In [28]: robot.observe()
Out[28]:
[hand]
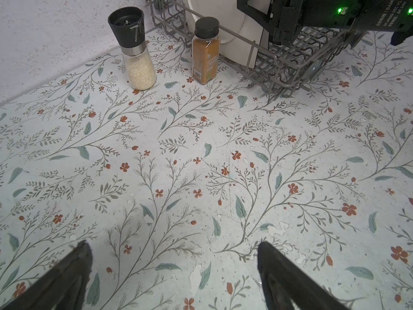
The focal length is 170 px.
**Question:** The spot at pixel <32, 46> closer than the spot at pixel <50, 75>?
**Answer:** yep

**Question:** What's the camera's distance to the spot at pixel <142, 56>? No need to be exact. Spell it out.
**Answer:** three hundred twenty-three millimetres

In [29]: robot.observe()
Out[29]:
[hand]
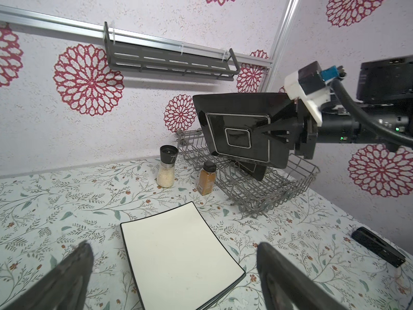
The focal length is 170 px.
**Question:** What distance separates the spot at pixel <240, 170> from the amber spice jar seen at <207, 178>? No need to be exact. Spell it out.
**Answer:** two hundred sixty-five millimetres

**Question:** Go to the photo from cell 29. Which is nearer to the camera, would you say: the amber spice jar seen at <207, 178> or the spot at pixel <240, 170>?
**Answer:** the amber spice jar seen at <207, 178>

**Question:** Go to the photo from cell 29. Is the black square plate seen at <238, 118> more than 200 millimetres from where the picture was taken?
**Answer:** yep

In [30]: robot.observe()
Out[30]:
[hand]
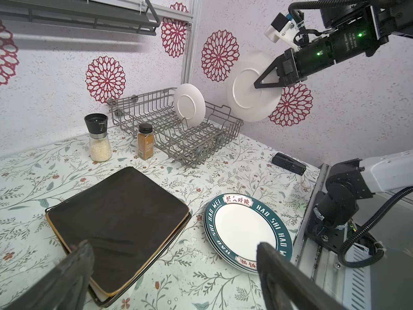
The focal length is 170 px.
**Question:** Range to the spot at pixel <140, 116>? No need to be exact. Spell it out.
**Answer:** seven hundred ninety-three millimetres

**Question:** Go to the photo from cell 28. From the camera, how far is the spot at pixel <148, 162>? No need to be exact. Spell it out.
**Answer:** two hundred ninety-three millimetres

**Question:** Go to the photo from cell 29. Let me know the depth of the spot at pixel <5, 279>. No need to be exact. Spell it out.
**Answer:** two hundred sixty-nine millimetres

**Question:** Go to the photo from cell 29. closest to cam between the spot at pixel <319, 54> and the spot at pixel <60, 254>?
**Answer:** the spot at pixel <60, 254>

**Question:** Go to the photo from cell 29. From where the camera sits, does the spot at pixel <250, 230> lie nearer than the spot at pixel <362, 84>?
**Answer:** nope

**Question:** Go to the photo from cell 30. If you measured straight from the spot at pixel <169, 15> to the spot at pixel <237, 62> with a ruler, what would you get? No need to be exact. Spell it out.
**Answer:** four hundred sixty-six millimetres

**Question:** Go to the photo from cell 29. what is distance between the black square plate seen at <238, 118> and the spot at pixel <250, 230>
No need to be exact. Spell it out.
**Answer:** three hundred twenty-two millimetres

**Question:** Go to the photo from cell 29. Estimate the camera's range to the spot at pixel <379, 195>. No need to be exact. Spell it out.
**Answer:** seven hundred nineteen millimetres

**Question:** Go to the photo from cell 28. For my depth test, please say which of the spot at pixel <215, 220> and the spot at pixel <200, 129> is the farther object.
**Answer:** the spot at pixel <200, 129>

